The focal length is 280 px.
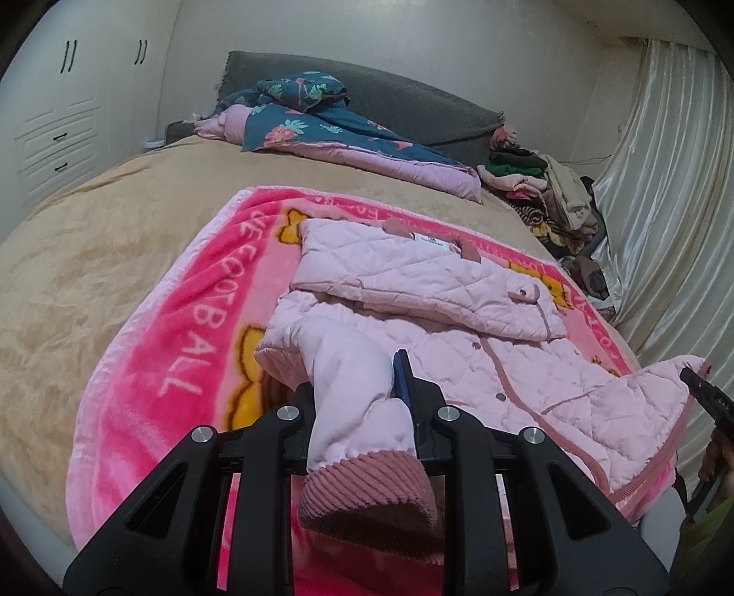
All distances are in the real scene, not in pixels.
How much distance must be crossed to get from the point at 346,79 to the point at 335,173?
116.6 centimetres

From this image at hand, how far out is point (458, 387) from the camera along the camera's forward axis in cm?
30.1

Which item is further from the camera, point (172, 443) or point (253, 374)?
point (253, 374)

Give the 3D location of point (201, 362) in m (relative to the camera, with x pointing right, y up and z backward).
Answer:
(-0.180, -0.078, -0.264)

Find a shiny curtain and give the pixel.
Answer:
(664, 183)

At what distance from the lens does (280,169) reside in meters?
0.96

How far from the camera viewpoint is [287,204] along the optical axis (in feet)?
2.01

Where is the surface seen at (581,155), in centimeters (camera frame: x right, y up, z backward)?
(194.6, 123.4, -179.1)

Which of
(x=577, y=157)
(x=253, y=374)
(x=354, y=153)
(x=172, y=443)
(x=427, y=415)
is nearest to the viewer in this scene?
(x=427, y=415)

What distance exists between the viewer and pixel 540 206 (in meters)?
1.58

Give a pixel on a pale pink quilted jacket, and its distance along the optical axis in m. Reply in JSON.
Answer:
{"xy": [504, 366], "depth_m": 0.350}

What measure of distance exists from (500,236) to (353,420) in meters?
1.06

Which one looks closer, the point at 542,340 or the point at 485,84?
the point at 542,340

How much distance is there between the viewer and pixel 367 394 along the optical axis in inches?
3.14

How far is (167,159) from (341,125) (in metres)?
0.87

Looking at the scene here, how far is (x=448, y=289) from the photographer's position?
0.39m

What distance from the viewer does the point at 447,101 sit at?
5.681 feet

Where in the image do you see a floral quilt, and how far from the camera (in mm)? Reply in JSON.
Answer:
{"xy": [330, 132], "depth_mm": 1172}

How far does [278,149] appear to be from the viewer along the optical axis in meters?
1.15

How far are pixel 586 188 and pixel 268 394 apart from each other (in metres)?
2.46

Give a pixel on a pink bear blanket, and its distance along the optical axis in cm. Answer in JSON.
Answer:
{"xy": [183, 344], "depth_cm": 27.3}
